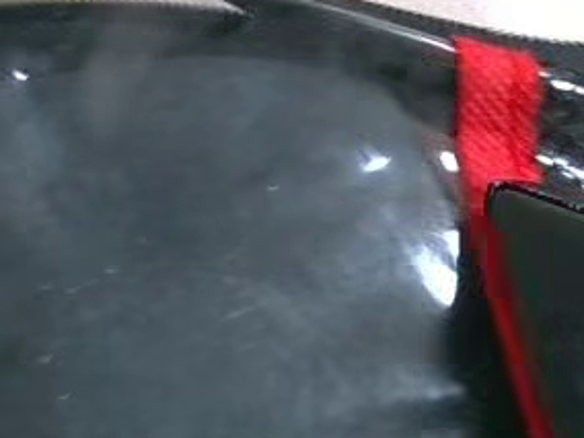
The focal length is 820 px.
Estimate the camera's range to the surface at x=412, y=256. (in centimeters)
10.9 cm.
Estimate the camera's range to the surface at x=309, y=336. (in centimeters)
10.5 cm.
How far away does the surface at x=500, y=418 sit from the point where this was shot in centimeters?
10.1 cm.
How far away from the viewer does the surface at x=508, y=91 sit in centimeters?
11.2 cm.
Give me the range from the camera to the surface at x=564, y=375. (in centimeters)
9.2 cm.
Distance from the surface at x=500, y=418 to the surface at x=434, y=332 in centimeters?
1.2 cm.
